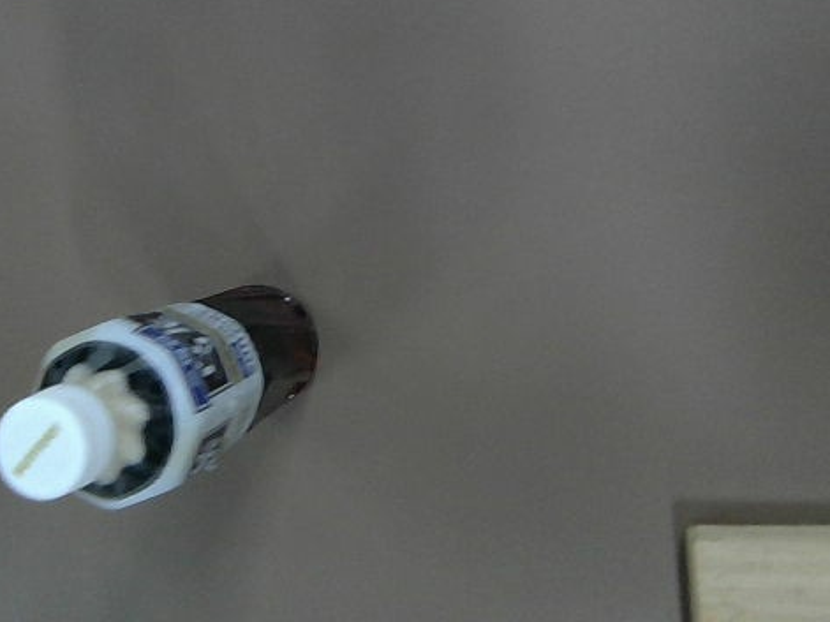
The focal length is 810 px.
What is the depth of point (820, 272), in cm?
38.5
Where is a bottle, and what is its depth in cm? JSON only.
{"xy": [136, 409], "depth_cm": 28.6}
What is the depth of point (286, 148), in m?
0.433
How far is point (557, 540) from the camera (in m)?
0.399
